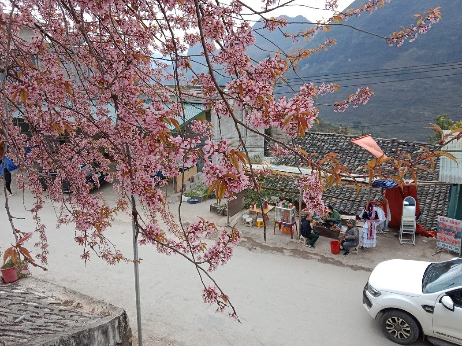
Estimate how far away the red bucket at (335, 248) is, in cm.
773.4
